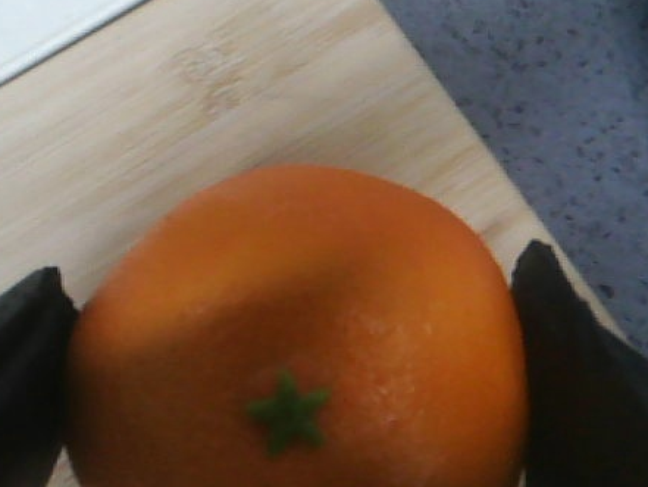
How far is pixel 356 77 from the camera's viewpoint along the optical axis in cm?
16.8

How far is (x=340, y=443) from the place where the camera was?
0.09 metres

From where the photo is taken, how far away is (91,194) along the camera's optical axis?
0.16 metres

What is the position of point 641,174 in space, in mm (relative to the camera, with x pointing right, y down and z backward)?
(77, -17, -177)

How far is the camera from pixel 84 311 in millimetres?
108

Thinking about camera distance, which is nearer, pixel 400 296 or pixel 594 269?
pixel 400 296

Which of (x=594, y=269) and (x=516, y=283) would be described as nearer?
(x=516, y=283)

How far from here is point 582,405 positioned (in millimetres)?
93

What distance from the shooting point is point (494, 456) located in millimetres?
96

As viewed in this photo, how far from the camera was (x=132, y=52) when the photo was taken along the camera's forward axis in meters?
0.17

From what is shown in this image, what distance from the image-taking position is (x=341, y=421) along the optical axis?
0.290 feet

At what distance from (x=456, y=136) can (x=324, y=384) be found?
0.302 ft

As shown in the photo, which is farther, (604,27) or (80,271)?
(604,27)

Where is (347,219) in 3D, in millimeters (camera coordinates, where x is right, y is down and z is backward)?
(3, -3, -99)

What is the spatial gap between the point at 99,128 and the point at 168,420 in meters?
0.10

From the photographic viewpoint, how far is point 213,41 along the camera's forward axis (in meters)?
0.17

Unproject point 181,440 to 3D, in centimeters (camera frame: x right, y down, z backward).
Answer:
(-1.7, 2.4, -9.1)

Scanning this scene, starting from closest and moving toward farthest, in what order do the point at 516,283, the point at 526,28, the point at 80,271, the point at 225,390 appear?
the point at 225,390
the point at 516,283
the point at 80,271
the point at 526,28

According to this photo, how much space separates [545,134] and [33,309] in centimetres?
13.0

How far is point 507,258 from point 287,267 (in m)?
0.08

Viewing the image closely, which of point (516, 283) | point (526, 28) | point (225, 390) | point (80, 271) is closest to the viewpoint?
point (225, 390)

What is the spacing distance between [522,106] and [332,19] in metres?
0.05

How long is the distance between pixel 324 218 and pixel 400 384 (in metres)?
0.02
